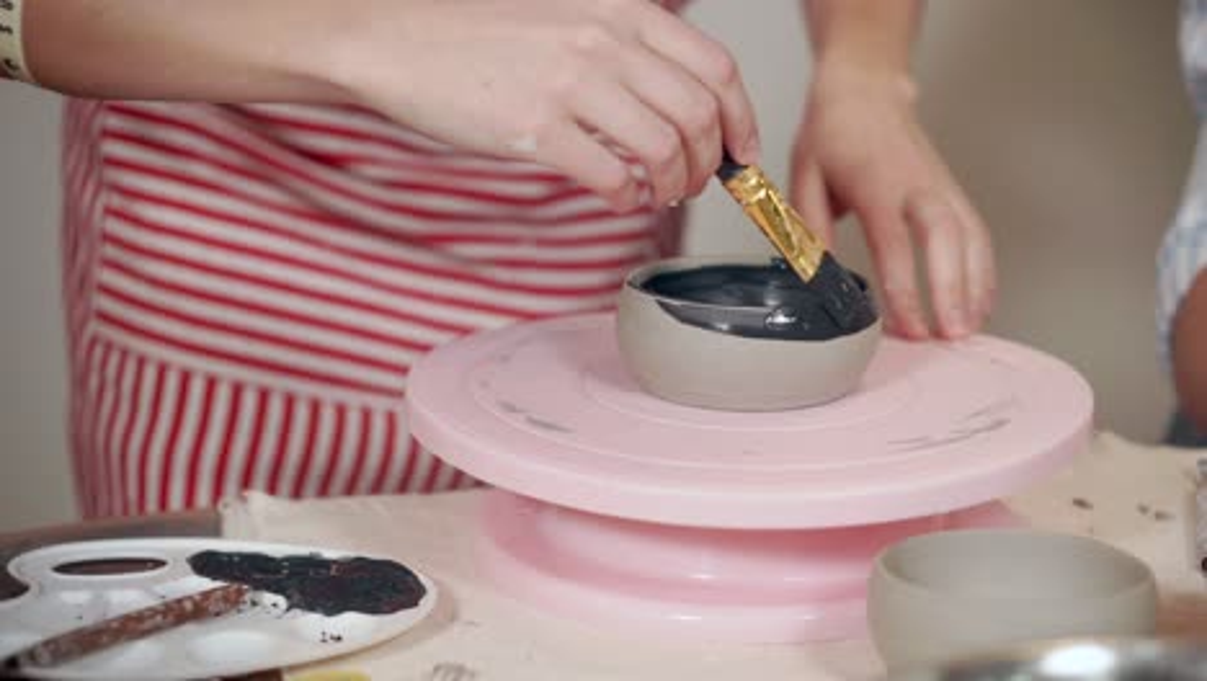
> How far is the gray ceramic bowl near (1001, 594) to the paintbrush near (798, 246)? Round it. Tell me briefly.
Just about 21 cm.
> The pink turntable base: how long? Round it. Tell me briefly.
27 cm or so.
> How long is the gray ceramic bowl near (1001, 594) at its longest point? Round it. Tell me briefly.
Estimated 11 cm.
